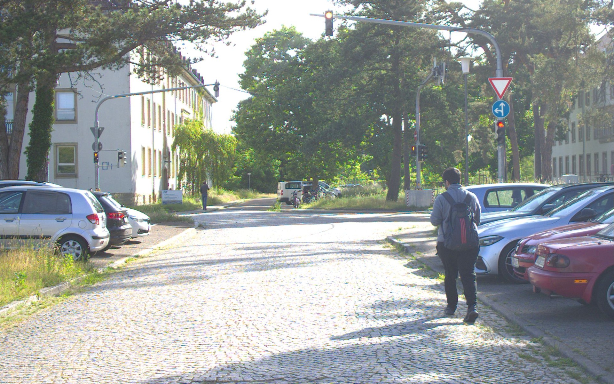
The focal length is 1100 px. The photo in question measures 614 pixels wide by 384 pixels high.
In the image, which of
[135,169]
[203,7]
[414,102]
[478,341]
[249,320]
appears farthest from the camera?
[135,169]

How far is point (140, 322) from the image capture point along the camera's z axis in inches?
472

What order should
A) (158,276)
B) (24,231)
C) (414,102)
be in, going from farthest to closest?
(414,102), (24,231), (158,276)

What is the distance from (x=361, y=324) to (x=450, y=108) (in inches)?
1984

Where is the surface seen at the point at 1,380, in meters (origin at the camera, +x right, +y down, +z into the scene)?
(-2.43, 1.52, 8.77)

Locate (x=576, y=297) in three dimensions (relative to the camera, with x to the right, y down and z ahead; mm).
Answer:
(2994, 1200, 12072)

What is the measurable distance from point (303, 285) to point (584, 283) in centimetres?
511

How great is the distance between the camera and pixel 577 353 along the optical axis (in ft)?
33.0

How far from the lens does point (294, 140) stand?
77962 millimetres

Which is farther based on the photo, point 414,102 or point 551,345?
point 414,102

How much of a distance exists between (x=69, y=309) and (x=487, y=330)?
530 cm

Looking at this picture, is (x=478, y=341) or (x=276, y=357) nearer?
(x=276, y=357)

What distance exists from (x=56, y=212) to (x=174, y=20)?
17779 mm

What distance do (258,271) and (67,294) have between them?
3.79 m

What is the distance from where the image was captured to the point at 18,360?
980cm

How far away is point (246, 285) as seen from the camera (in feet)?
52.6

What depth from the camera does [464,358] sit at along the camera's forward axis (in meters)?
9.70

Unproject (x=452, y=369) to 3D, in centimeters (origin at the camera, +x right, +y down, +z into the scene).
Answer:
(121, 148, 903)

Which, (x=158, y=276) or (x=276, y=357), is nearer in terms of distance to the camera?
(x=276, y=357)

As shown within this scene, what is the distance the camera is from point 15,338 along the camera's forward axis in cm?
1130

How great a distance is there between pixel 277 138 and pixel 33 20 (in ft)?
132

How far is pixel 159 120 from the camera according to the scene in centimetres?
7879

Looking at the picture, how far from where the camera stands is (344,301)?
13940 mm
